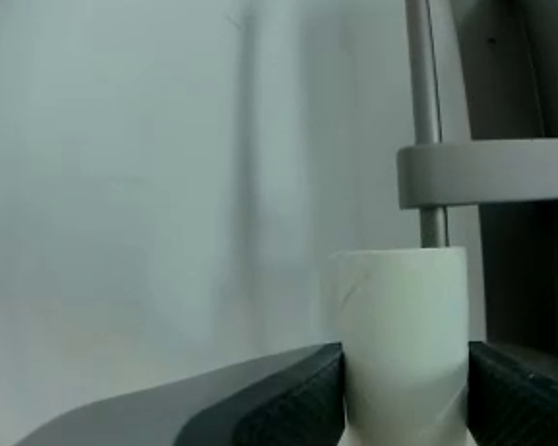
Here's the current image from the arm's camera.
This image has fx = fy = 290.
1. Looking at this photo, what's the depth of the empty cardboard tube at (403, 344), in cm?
7.2 cm
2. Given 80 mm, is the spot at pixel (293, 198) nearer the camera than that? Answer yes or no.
No
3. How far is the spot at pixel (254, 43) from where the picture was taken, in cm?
17.6 cm
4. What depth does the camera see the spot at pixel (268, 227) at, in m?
0.171 m
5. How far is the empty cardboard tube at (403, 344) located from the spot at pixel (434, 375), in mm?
14 mm
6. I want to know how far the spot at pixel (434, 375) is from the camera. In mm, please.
69 mm
